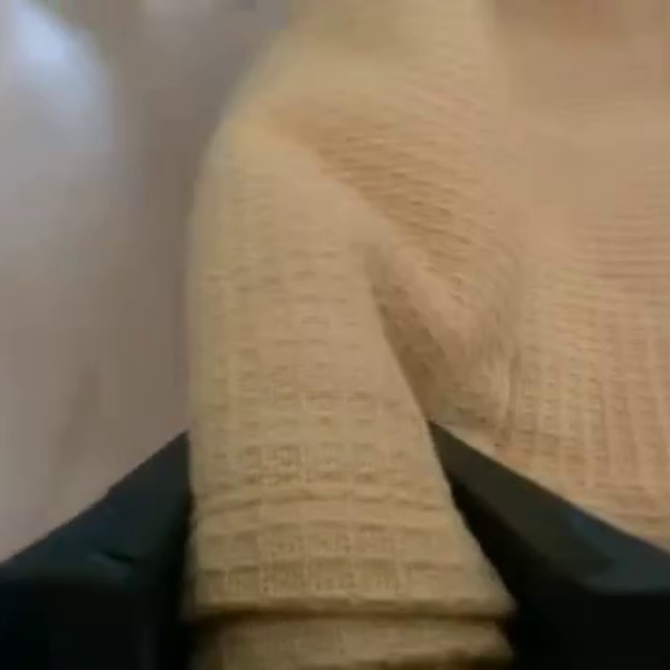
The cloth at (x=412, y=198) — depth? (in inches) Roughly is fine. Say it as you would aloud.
Four inches.
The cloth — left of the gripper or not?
Nope.
